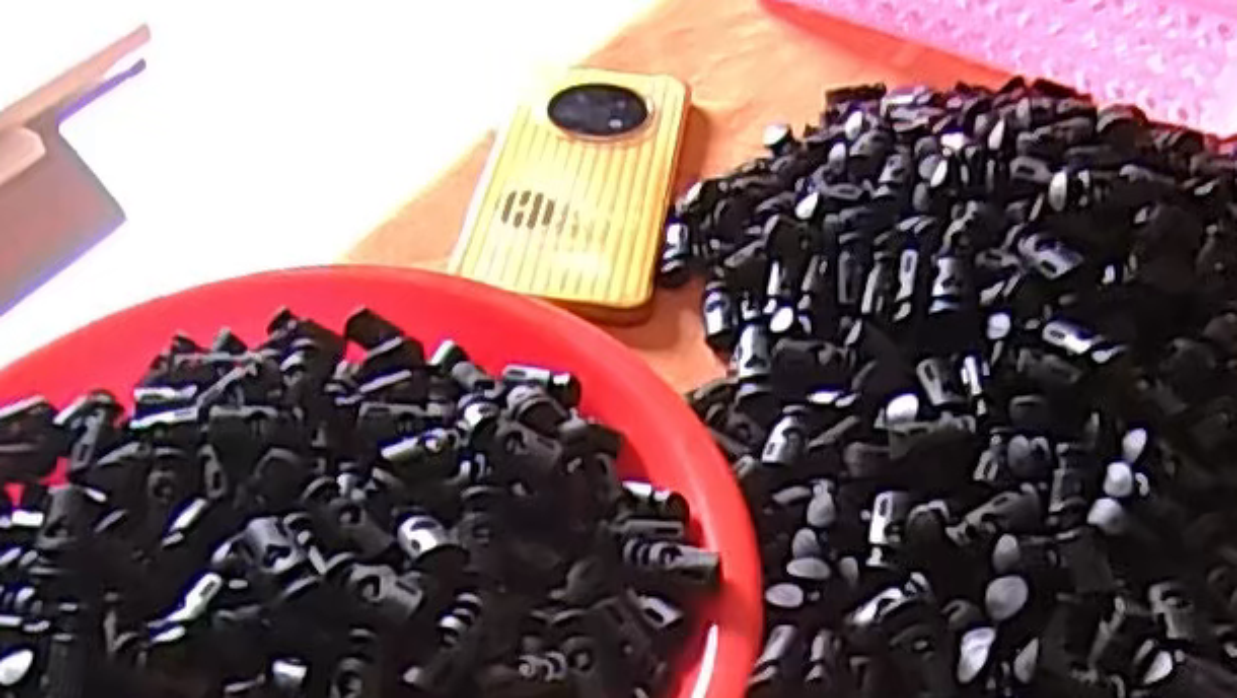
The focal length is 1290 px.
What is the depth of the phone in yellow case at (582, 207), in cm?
53.3
